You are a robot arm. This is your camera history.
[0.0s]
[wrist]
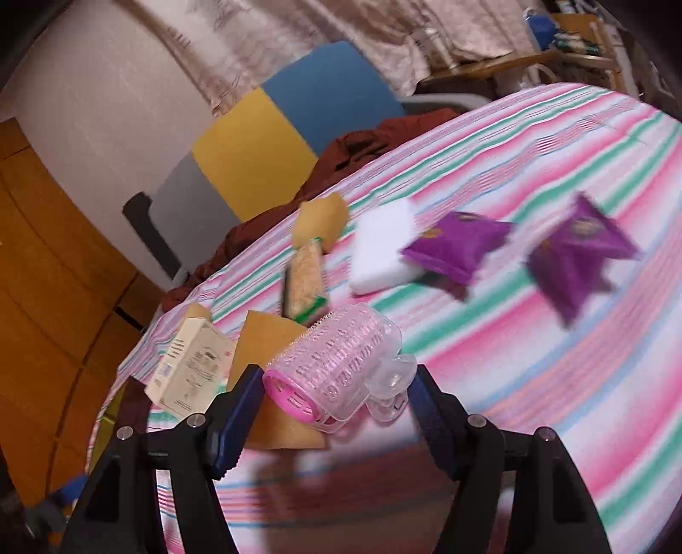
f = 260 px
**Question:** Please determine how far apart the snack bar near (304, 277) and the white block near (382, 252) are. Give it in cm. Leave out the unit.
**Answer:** 7.1

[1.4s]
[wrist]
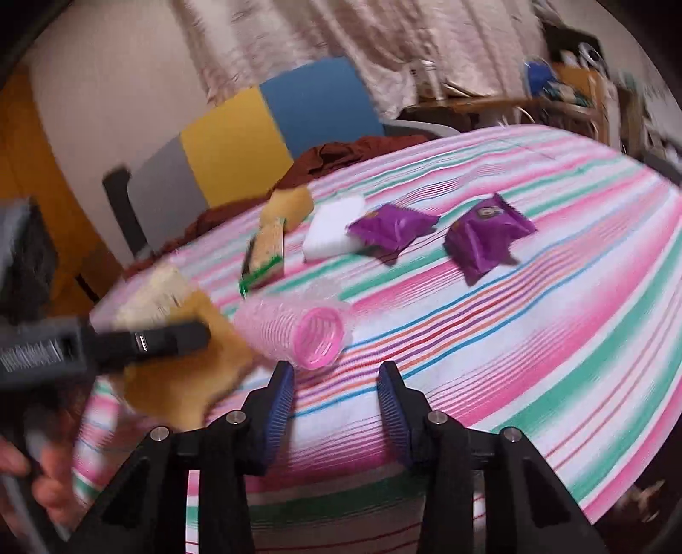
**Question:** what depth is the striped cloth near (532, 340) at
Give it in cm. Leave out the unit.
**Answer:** 11.0

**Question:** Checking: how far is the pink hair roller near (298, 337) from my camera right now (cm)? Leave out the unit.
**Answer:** 12.7

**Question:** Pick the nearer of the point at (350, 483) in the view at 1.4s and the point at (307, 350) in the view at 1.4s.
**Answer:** point at (350, 483) in the view at 1.4s

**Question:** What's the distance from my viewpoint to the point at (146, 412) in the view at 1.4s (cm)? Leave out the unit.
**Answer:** 10.8

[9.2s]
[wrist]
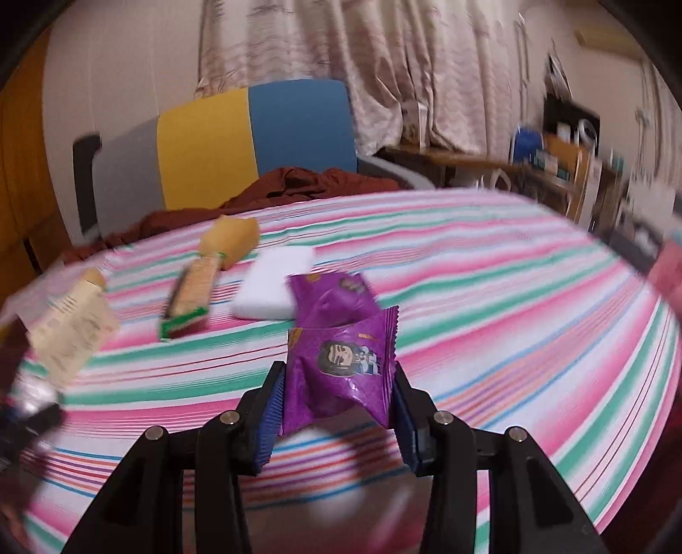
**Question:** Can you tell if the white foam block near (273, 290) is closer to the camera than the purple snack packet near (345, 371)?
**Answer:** No.

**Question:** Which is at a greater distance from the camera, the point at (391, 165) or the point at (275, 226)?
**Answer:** point at (391, 165)

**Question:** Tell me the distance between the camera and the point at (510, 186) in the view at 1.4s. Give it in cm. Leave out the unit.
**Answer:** 22.7

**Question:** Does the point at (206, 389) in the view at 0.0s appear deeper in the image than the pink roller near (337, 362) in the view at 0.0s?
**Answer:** Yes.

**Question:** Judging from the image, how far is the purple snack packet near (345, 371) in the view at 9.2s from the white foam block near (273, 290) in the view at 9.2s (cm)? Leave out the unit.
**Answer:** 12.8

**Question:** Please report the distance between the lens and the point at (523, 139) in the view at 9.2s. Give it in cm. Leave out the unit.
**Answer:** 113.9

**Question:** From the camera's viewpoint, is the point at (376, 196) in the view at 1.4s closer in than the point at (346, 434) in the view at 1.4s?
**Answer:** No.

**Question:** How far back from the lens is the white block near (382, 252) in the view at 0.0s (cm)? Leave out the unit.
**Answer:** 19.7

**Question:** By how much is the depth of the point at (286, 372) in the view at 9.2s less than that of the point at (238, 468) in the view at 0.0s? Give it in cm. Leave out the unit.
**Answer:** 4.7

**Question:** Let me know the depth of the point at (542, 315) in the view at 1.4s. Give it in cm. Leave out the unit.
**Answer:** 11.7

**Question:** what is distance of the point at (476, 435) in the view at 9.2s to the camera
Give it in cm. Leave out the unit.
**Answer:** 6.8

